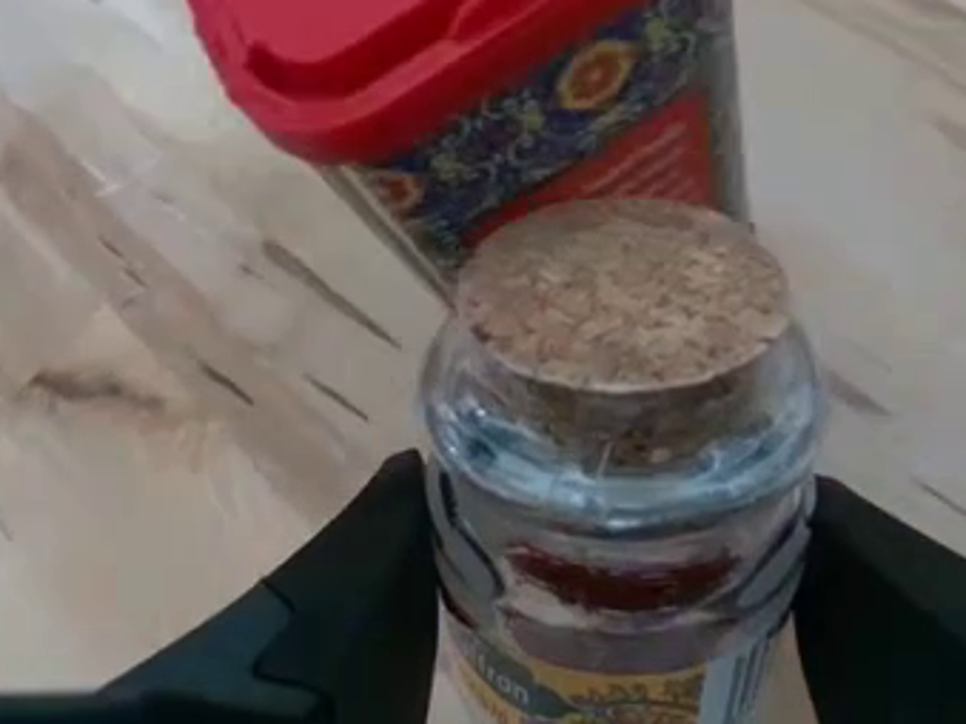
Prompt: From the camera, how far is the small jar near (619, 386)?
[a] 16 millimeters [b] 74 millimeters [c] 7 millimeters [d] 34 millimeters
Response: [b]

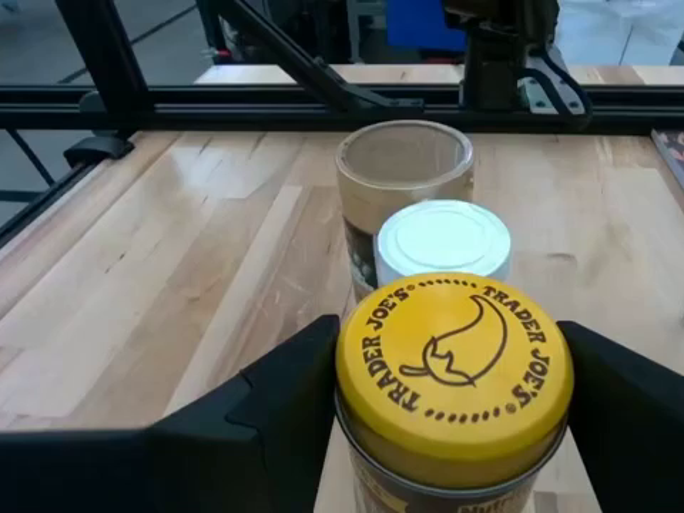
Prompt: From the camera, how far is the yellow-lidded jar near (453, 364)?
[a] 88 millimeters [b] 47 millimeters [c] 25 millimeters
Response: [a]

